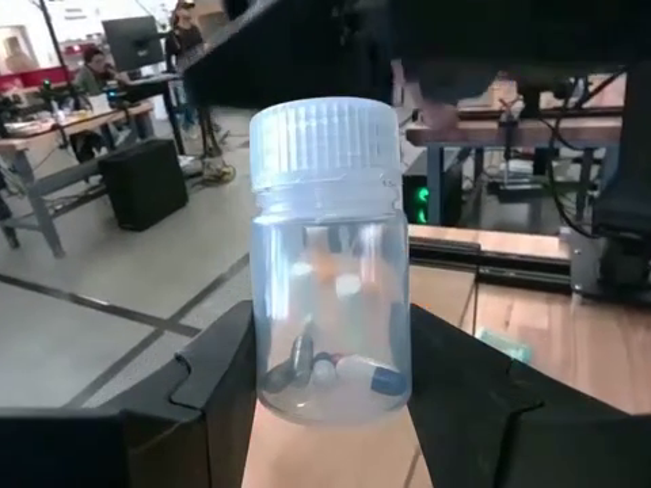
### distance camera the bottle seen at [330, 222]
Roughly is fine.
~9 centimetres

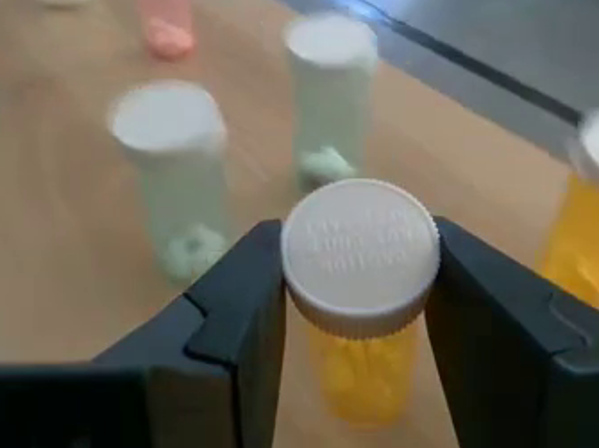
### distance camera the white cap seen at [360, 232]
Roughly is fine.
~9 centimetres

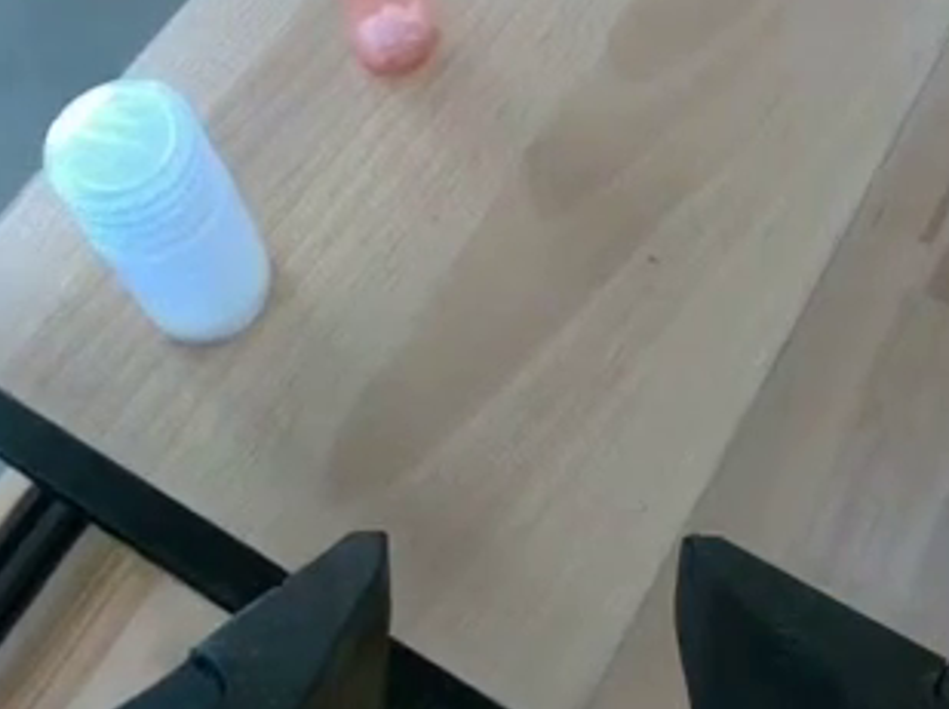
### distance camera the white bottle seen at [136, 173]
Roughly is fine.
~20 centimetres

